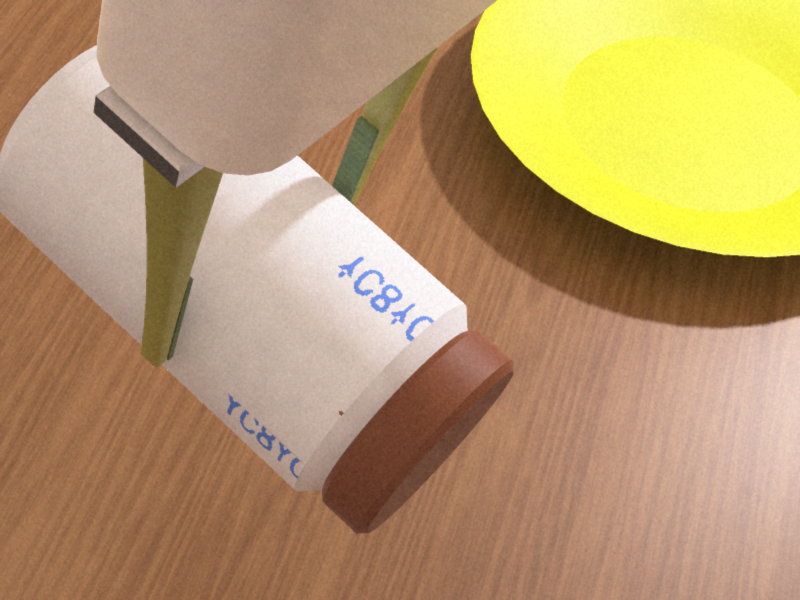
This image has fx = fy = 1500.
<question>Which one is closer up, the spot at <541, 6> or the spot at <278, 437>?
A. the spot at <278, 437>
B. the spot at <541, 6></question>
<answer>A</answer>
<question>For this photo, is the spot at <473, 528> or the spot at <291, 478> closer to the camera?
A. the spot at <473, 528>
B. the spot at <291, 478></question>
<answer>B</answer>
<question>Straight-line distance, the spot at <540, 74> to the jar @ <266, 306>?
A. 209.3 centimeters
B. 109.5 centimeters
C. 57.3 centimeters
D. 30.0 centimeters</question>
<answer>D</answer>
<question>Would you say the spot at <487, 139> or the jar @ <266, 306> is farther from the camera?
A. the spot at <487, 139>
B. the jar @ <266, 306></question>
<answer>A</answer>
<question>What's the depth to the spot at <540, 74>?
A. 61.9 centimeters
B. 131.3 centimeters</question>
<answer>A</answer>
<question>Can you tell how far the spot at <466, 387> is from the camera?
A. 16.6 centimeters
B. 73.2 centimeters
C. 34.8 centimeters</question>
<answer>C</answer>
